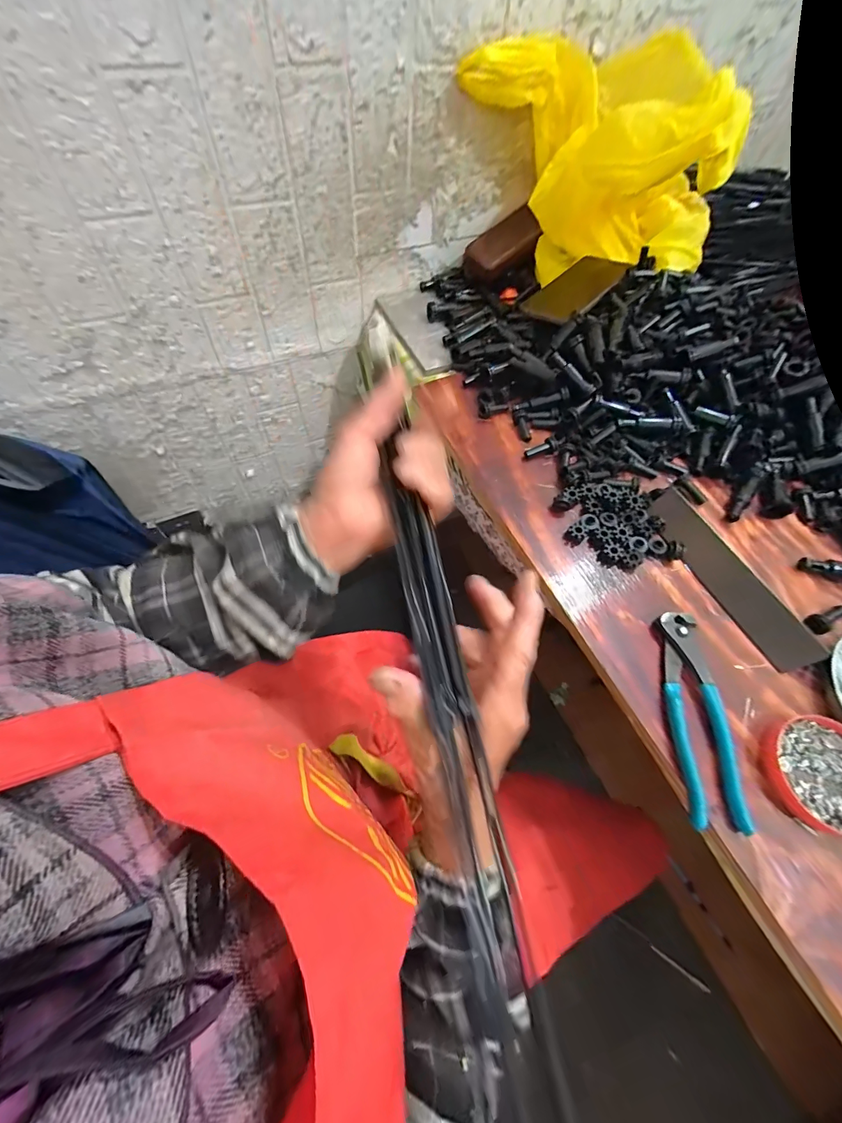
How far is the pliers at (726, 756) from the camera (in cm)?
32.4
